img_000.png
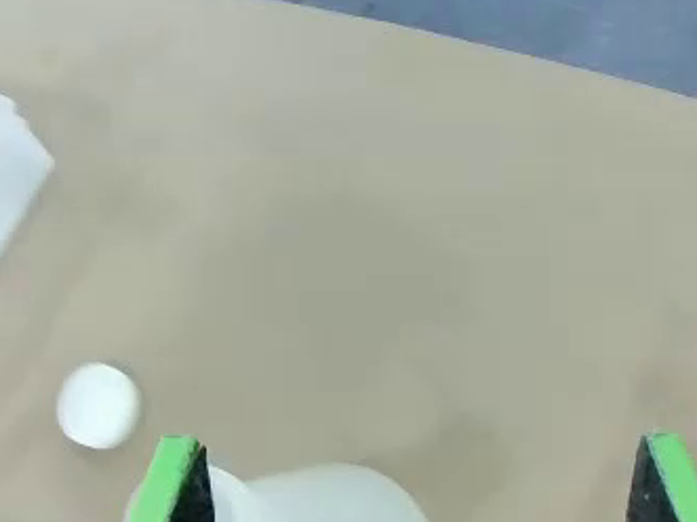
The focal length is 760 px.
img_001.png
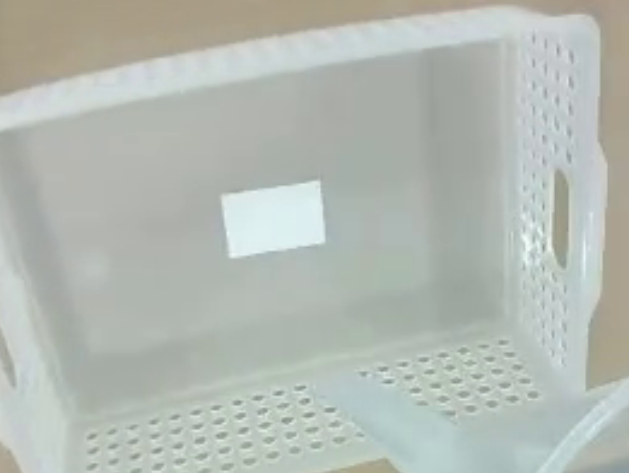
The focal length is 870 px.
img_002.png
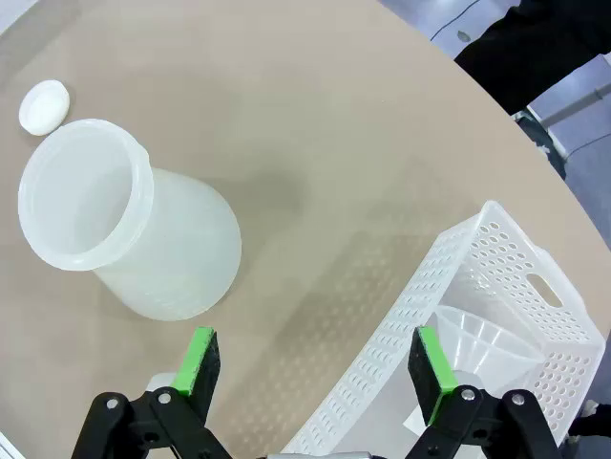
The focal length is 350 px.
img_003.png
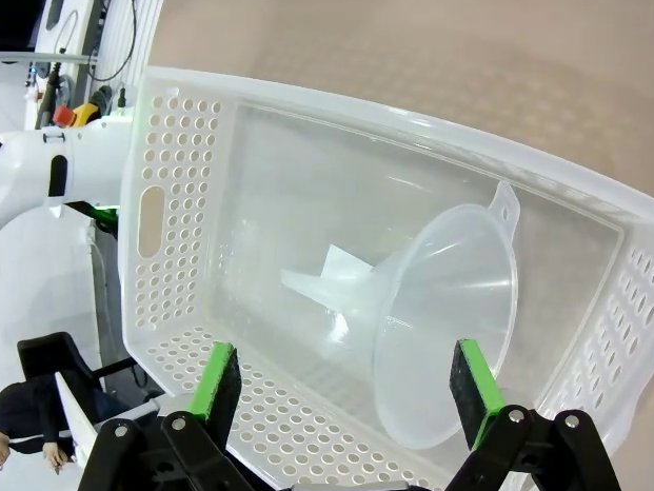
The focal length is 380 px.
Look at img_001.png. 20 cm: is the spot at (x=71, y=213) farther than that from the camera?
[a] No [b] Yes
[b] Yes
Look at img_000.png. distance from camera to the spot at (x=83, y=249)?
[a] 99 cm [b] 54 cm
[b] 54 cm
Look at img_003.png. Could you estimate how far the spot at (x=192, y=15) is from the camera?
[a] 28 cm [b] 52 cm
[a] 28 cm
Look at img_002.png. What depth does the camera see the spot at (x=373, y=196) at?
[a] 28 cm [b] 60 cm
[a] 28 cm
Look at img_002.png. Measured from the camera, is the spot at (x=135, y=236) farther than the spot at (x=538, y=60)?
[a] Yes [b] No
[b] No
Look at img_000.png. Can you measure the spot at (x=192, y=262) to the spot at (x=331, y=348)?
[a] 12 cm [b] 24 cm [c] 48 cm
[a] 12 cm
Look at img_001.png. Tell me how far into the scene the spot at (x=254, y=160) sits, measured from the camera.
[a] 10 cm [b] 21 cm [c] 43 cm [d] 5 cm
[c] 43 cm
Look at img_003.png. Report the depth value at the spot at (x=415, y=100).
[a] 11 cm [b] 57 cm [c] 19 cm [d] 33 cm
[c] 19 cm
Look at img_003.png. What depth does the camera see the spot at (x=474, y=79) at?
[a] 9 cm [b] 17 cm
[b] 17 cm
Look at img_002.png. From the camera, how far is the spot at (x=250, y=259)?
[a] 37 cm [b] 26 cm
[b] 26 cm
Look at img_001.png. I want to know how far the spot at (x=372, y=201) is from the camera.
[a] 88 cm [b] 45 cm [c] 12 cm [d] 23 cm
[b] 45 cm
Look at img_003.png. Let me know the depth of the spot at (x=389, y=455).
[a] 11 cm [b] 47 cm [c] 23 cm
[c] 23 cm
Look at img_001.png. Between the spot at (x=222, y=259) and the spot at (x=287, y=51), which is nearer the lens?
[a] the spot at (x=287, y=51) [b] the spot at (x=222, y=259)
[a] the spot at (x=287, y=51)
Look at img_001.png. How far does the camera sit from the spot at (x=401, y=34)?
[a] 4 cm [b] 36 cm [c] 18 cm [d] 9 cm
[b] 36 cm
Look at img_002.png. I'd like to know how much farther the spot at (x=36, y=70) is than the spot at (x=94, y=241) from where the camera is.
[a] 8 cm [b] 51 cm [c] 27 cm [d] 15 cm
[d] 15 cm
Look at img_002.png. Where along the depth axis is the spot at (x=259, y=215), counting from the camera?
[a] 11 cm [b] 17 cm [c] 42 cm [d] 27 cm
[d] 27 cm
